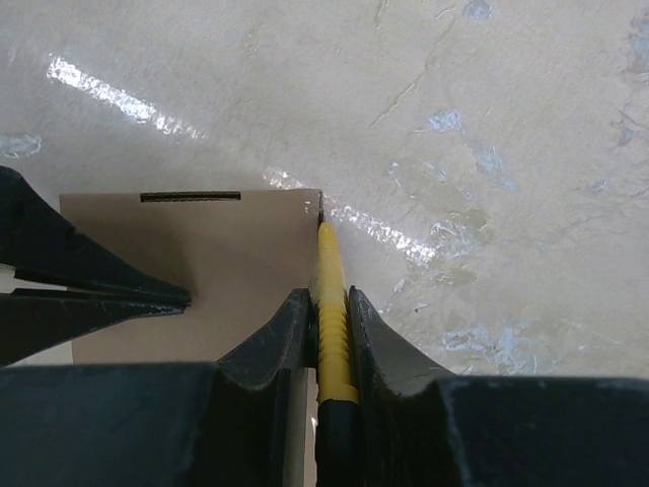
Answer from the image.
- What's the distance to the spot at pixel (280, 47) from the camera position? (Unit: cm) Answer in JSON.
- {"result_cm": 23.0}
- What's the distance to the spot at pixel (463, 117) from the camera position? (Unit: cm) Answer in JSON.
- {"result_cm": 24.2}
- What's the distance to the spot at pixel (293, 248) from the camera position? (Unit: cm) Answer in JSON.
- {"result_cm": 20.9}
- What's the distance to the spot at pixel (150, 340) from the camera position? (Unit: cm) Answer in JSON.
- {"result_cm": 20.9}
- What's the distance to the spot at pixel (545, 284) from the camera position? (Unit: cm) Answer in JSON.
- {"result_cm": 25.5}
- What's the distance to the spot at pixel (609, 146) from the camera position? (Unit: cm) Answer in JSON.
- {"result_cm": 25.1}
